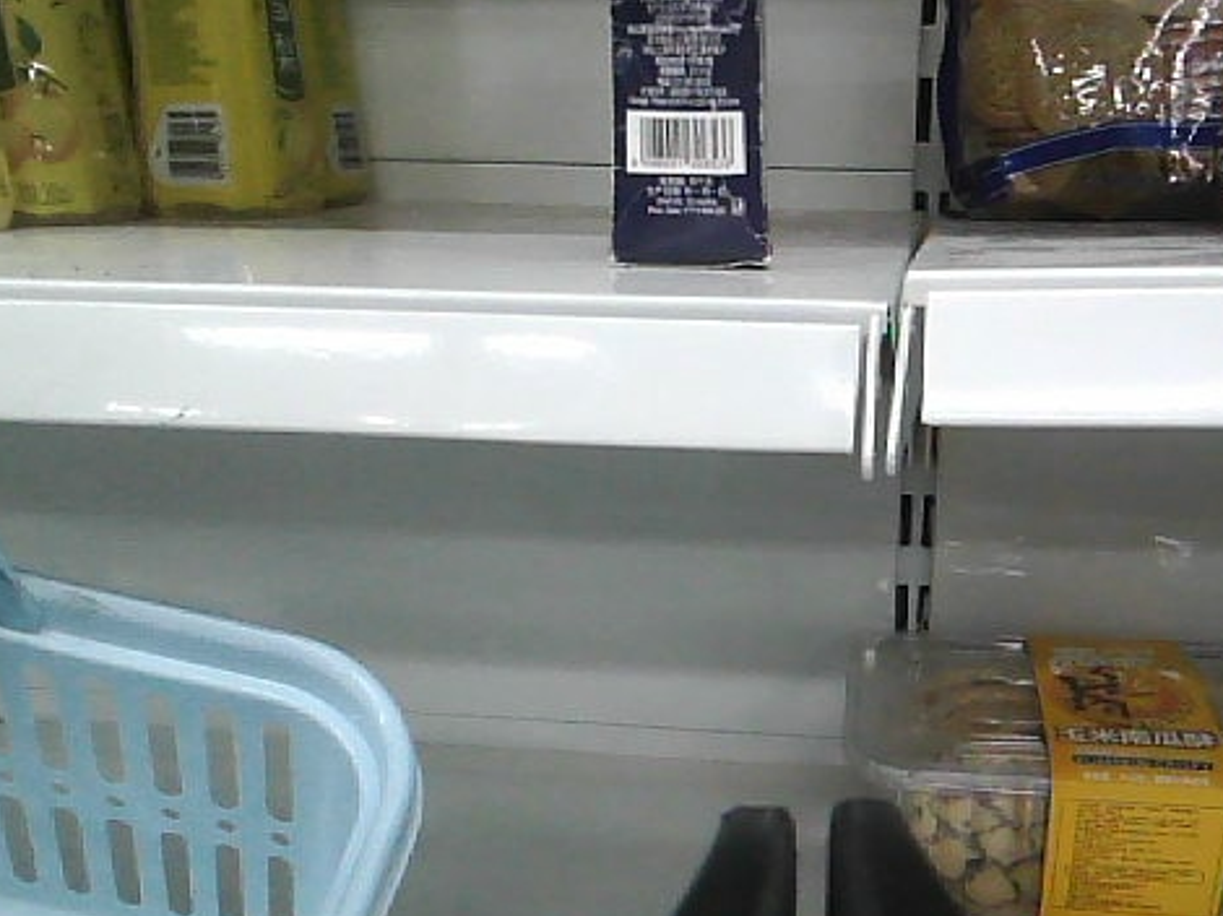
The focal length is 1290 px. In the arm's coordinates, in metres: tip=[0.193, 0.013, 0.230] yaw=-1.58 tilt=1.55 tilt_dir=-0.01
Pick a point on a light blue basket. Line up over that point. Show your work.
Light blue basket: pixel (199, 787)
Going straight down, the gripper lands at: (806, 895)
Offset right in the picture: about -0.174 m
Offset up in the picture: about 0.233 m
Picture right, in the arm's axes = (cos(yaw), sin(yaw)) = (cos(-1.58), sin(-1.58)) = (-0.009, -1.000)
Picture up, in the arm's axes = (-sin(yaw), cos(yaw)) = (1.000, -0.009)
Move = offset right * picture right + offset up * picture up = -0.174 * (-0.009, -1.000) + 0.233 * (1.000, -0.009) = (0.235, 0.172) m
Target = tip + move = (0.193, 0.013) + (0.235, 0.172) = (0.428, 0.185) m
Distance to move = sqrt(0.235^2 + 0.172^2) = 0.291 m
Lined up before moving (within 0.02 m)? 0.291 >= 0.02, so no
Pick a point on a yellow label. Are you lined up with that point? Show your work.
Yellow label: pixel (1143, 821)
Going straight down, the gripper lands at: (806, 895)
Offset right in the picture: about 0.143 m
Offset up in the picture: about 0.339 m
Picture right, in the arm's axes = (cos(yaw), sin(yaw)) = (cos(-1.58), sin(-1.58)) = (-0.009, -1.000)
Picture up, in the arm's axes = (-sin(yaw), cos(yaw)) = (1.000, -0.009)
Move = offset right * picture right + offset up * picture up = 0.143 * (-0.009, -1.000) + 0.339 * (1.000, -0.009) = (0.338, -0.146) m
Target = tip + move = (0.193, 0.013) + (0.338, -0.146) = (0.531, -0.133) m
Distance to move = sqrt(0.338^2 + (-0.146)^2) = 0.368 m
Lined up (within 0.02 m)? 0.368 >= 0.02, so no
